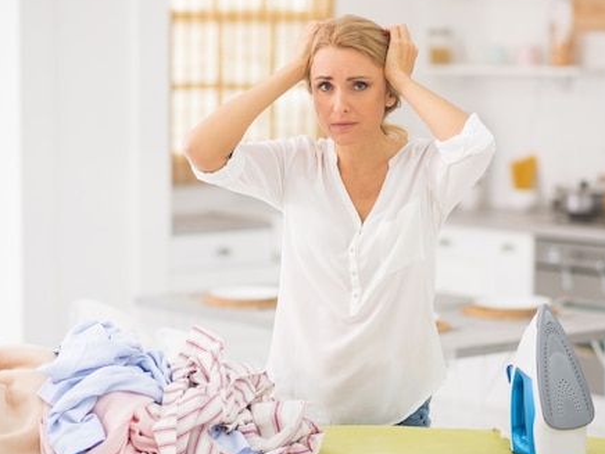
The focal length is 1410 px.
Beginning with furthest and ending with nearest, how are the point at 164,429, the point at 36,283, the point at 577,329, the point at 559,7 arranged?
the point at 559,7 → the point at 36,283 → the point at 577,329 → the point at 164,429

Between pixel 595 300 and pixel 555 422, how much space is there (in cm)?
328

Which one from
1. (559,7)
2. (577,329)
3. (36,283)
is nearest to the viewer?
(577,329)

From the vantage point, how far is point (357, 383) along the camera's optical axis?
268 cm

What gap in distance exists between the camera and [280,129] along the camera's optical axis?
23.3ft

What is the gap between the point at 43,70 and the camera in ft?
17.9

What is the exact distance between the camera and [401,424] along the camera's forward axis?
2.77 m

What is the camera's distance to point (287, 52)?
7.20 m

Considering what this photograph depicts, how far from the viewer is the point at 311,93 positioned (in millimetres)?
2732

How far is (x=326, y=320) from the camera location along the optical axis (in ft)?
8.68

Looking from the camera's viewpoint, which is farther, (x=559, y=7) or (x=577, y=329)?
(x=559, y=7)

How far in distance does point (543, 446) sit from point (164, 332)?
1.39 m

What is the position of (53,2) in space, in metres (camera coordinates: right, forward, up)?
(-0.96, 5.48, 0.87)

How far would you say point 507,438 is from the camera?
268cm

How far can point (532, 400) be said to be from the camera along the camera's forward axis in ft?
8.38

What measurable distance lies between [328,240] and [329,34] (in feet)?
1.29

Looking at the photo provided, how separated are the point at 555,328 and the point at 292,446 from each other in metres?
0.53

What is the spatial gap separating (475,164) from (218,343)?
58 cm

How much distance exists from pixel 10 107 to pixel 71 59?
309mm

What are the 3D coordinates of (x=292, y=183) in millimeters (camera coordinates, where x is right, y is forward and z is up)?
(-20, 2717, 83)

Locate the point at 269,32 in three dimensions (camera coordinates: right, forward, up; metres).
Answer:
(-0.16, 7.01, 0.96)

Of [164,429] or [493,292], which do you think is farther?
[493,292]

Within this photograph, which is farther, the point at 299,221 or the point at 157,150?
the point at 157,150
